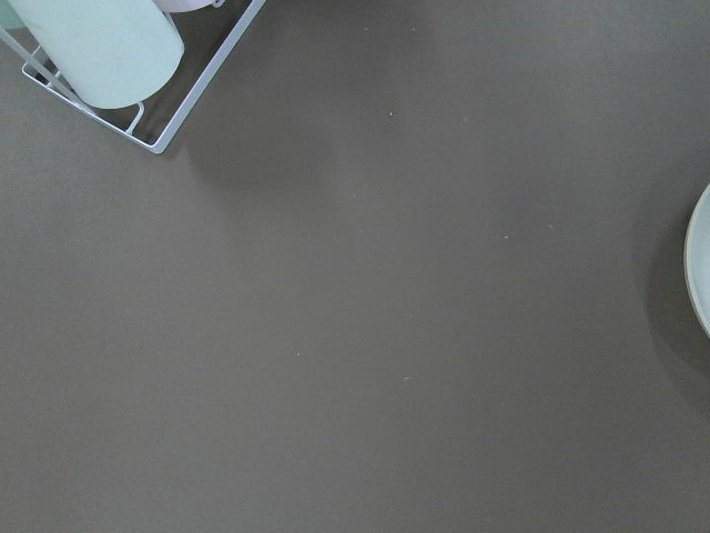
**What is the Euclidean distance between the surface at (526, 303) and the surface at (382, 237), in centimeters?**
12.0 centimetres

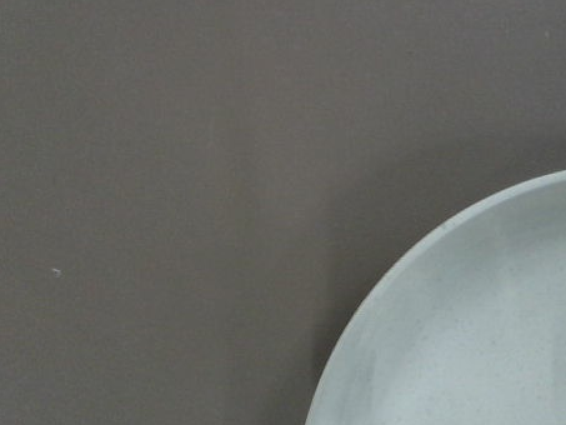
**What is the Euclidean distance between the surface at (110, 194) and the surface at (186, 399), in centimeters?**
6.9 centimetres

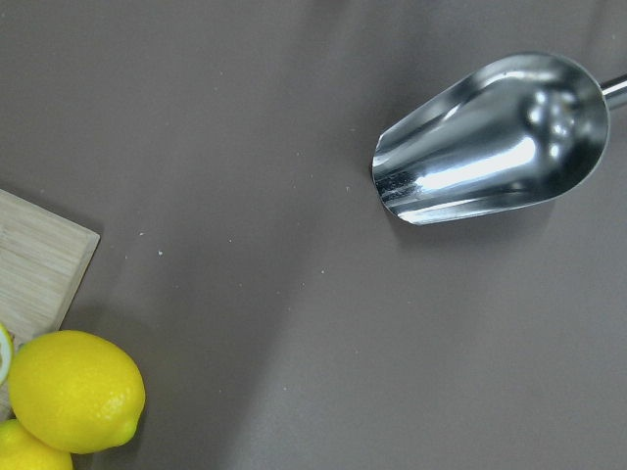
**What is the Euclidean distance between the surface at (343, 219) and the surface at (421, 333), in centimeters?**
9.8 centimetres

